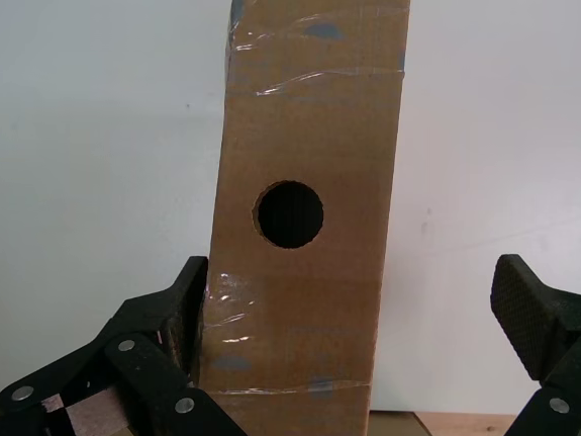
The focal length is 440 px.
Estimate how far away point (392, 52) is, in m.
0.14
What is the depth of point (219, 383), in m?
0.14
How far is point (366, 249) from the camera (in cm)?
14.0
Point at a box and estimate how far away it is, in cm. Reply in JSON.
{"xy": [316, 50], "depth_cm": 13.9}
